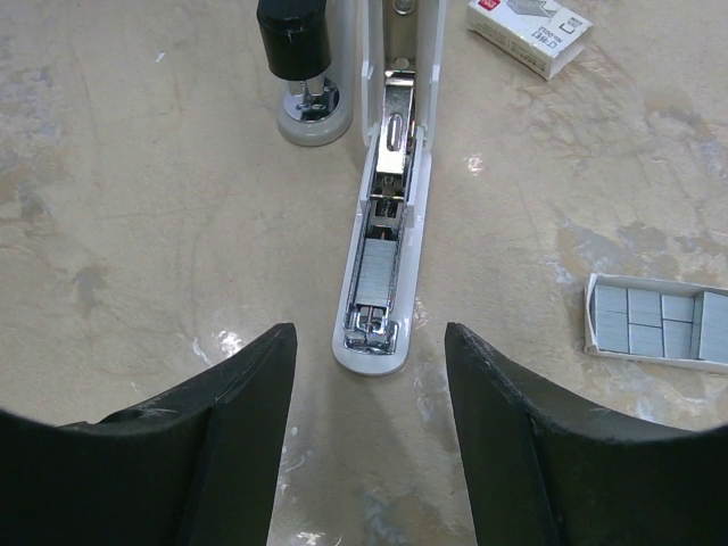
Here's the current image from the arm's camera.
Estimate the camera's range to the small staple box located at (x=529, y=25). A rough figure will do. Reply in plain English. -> The depth of the small staple box located at (x=529, y=25) is 212 mm.
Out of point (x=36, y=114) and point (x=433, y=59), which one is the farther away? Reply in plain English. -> Of point (x=36, y=114) and point (x=433, y=59), the one farther from the camera is point (x=36, y=114).
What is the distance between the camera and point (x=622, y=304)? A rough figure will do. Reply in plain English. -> Point (x=622, y=304) appears at a camera distance of 173 mm.
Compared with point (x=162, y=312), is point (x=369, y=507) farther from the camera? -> No.
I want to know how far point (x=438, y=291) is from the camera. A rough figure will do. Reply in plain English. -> The distance between the lens and point (x=438, y=291) is 187 mm.
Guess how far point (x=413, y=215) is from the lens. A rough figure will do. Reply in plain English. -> The estimated depth of point (x=413, y=215) from the camera is 177 mm.
